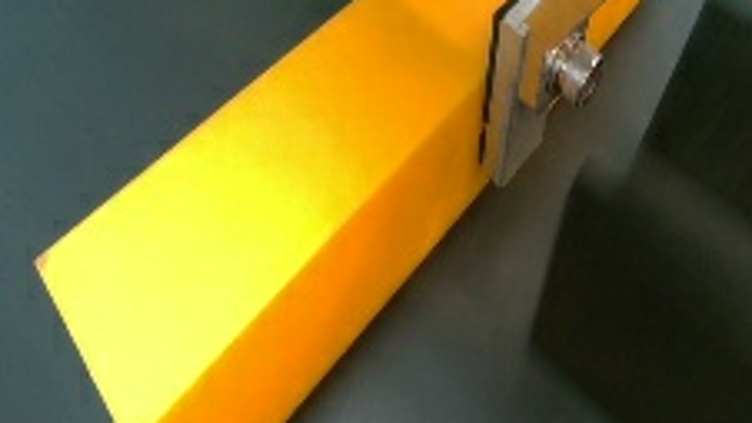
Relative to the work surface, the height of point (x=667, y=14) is 0.0 cm.
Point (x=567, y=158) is 0.0 cm above the work surface.
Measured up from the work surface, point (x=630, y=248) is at 4.8 cm.
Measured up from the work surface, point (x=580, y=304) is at 2.7 cm.
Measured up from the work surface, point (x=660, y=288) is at 4.5 cm.
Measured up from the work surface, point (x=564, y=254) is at 3.5 cm.
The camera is 12.5 cm above the work surface.
